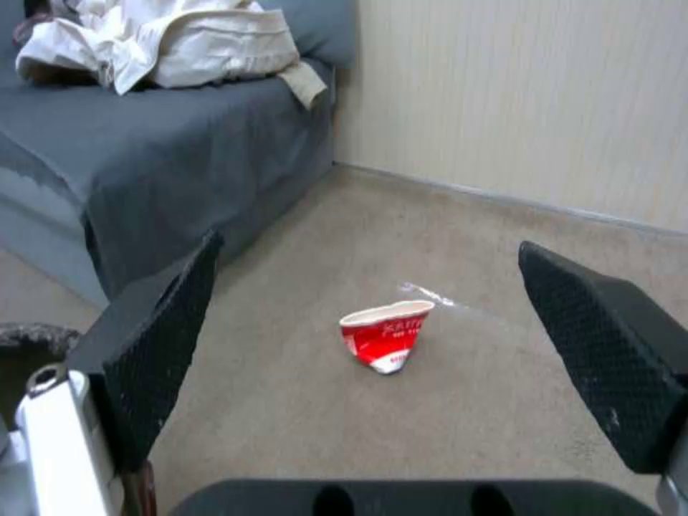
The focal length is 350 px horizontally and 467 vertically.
Give the pixel coordinates of a crushed red-and-white paper cup.
385,334
Distance between the point at 363,189 and the point at 240,157 please
~18.6 inches
Checking: how far is the point at 405,55 from my camera right now?
~40.4 inches
